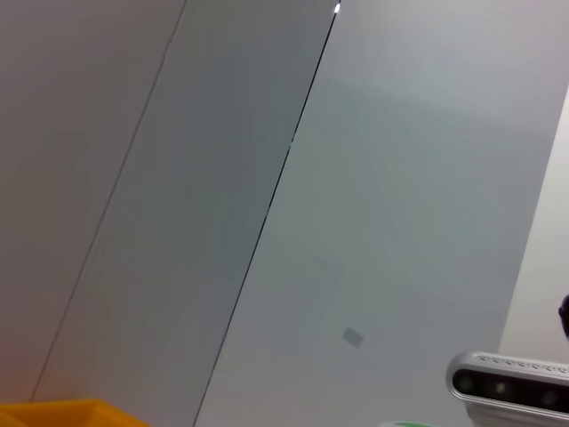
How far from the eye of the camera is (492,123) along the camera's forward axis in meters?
0.870

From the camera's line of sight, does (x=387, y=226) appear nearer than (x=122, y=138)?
No

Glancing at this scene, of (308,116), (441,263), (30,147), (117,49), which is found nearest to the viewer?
(30,147)

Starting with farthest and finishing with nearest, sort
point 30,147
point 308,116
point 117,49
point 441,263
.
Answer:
1. point 308,116
2. point 441,263
3. point 117,49
4. point 30,147

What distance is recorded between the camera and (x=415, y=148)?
2.922 ft

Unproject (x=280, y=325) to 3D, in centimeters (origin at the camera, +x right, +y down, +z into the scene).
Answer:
(0.3, 17.7, 87.4)

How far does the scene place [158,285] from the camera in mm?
655

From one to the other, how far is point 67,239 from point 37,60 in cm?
16.0

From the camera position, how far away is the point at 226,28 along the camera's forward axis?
0.651 metres

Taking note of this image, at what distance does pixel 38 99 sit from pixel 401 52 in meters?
0.675

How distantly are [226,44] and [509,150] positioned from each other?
1.570ft

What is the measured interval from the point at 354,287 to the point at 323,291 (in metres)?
0.050

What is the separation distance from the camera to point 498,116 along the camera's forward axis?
0.871m

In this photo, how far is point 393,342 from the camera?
828 millimetres

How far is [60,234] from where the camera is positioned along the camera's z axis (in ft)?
1.587

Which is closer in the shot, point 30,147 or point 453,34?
point 30,147

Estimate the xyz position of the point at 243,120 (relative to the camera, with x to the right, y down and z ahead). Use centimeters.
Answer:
(-4.9, -13.2, 75.0)

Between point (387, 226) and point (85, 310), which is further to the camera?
point (387, 226)

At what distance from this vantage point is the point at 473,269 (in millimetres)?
825

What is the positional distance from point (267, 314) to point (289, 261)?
0.305 ft

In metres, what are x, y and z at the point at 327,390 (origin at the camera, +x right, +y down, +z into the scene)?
(0.075, 0.270, 0.835)

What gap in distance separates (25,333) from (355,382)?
511 millimetres

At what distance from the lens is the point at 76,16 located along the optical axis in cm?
43.7
